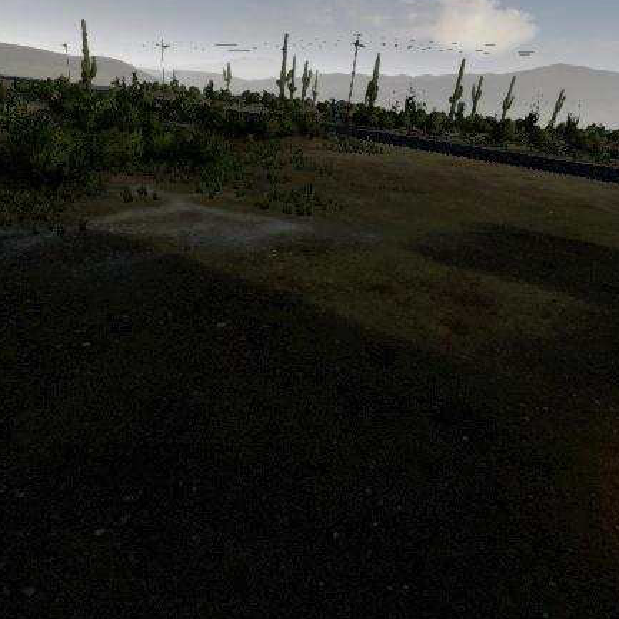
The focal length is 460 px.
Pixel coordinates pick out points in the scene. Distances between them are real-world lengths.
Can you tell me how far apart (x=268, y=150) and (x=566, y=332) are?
67.5ft

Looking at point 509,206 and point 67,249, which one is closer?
point 67,249

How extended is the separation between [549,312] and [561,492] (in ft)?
16.7

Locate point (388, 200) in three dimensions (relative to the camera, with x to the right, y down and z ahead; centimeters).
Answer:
(297, -414, 1741)

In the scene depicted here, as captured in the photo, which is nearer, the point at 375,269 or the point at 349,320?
the point at 349,320

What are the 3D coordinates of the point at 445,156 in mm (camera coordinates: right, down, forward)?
(8831, -10012, 30064)

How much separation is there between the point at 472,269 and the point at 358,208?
20.2ft

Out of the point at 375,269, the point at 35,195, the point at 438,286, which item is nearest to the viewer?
the point at 438,286

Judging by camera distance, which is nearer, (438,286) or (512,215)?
(438,286)

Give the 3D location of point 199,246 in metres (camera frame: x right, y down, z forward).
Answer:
(-2.68, -1.55, 11.02)

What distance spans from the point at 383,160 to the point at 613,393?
2211 centimetres

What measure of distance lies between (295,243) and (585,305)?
650cm

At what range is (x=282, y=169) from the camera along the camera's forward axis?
22.0 m

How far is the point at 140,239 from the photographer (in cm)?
1115

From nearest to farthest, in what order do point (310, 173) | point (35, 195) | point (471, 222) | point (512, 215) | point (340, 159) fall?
1. point (35, 195)
2. point (471, 222)
3. point (512, 215)
4. point (310, 173)
5. point (340, 159)

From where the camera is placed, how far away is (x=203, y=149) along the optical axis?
19870 mm

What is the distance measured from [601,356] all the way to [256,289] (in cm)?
600

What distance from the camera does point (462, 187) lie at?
2086 cm

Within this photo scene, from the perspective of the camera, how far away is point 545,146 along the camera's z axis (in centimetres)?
4144

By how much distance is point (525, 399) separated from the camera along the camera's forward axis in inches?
243

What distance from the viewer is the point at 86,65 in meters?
46.4

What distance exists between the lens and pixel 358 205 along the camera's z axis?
54.0 ft

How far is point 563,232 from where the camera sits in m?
15.1
